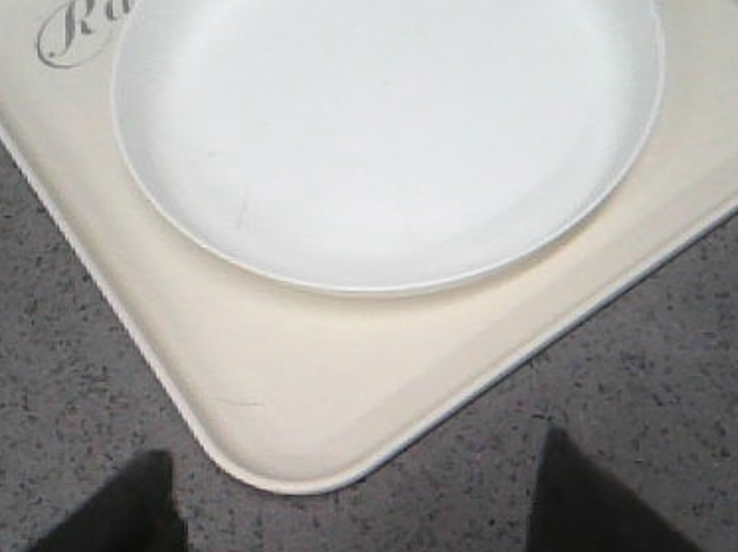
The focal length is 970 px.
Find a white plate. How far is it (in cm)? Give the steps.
Pixel: (390, 74)
Edges: (113, 80), (661, 80)
Size in pixels = 661 − 113 = 548 px
True size ≈ 18.1 cm
Depth = focal length × true size / size in pixels = 970 × 18.1 / 548 = 32.0 cm
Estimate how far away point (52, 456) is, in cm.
28.7
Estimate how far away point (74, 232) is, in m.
0.311
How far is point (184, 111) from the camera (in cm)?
34.0
